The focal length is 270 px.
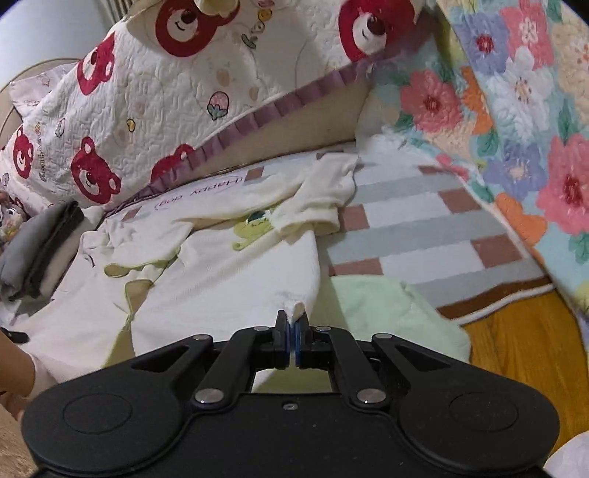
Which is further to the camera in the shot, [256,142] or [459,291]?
[256,142]

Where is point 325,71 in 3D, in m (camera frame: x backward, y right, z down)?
(-0.521, 0.079, -0.419)

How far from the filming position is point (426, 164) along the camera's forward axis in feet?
1.576

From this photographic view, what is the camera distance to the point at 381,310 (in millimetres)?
241

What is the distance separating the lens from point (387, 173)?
1.612 ft

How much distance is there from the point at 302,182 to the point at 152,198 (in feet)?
1.675

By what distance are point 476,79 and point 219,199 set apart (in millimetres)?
610

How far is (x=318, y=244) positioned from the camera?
396mm

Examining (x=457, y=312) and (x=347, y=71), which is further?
(x=347, y=71)

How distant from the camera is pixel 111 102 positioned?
0.586m

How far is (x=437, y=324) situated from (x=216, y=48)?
71.1 centimetres

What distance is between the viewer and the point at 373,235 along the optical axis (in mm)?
377

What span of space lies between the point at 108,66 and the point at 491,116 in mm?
977

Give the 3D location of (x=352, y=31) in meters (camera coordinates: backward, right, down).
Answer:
(-0.444, 0.136, -0.496)

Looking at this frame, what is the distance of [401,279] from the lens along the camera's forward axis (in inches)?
12.08

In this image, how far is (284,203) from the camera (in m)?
0.482

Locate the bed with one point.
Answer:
[423,224]

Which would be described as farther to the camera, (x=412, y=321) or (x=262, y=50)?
(x=262, y=50)
